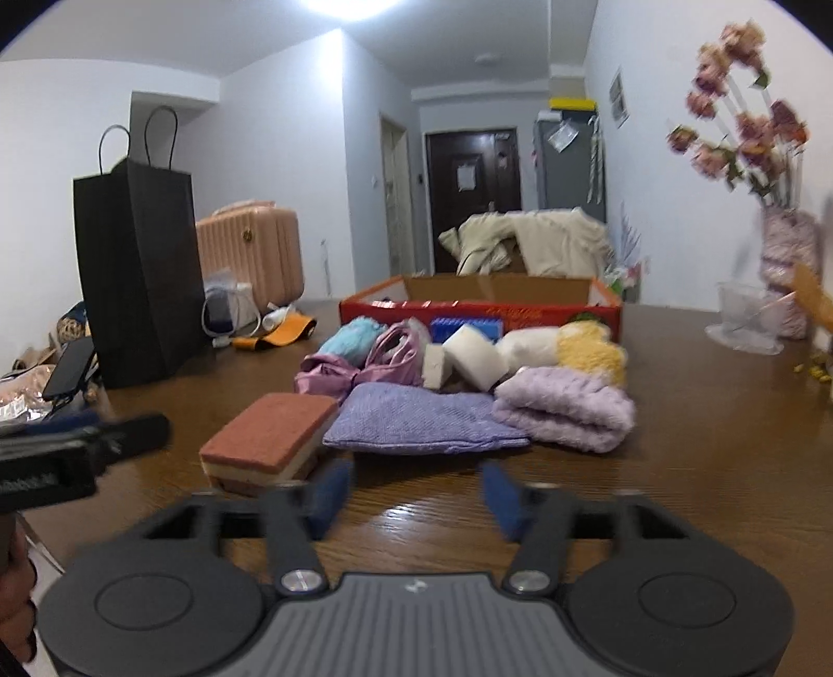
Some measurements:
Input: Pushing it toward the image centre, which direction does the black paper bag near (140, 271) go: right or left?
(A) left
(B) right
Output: (B) right
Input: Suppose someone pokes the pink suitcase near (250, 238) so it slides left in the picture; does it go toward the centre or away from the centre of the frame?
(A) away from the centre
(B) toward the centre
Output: (A) away from the centre
